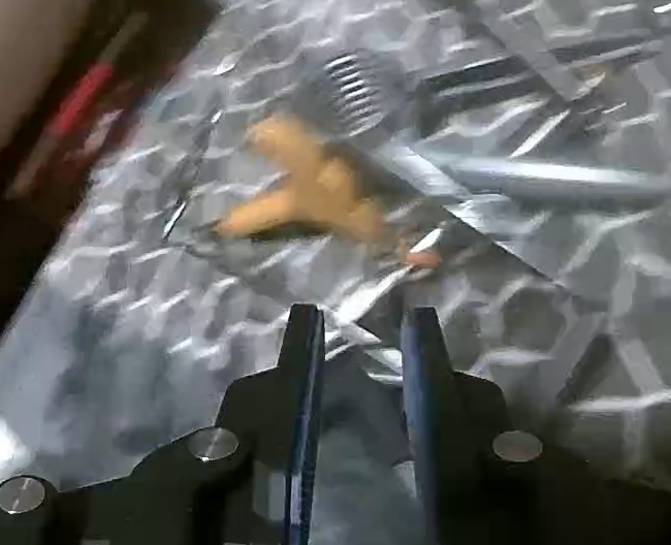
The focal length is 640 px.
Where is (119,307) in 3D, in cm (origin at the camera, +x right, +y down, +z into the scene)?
(-11.7, 2.2, 33.5)

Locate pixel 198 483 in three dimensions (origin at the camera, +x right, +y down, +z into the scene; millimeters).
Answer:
(-18, 28, 79)

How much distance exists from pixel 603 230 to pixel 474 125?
0.082 meters

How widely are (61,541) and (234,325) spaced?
0.219 metres

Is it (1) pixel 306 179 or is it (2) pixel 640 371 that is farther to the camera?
(1) pixel 306 179

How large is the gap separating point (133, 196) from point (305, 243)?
5.36 inches

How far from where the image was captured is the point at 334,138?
249mm

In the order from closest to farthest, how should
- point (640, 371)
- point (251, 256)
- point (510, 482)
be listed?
point (510, 482) < point (640, 371) < point (251, 256)

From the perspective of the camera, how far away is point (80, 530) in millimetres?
75

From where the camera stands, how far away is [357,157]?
253mm

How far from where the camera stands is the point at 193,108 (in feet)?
1.264

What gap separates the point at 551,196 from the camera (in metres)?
0.244

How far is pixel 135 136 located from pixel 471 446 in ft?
1.195

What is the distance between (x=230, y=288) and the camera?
0.995 ft

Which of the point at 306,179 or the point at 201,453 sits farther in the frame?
the point at 306,179

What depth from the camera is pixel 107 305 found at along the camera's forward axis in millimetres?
340

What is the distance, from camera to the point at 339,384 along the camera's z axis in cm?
25.3
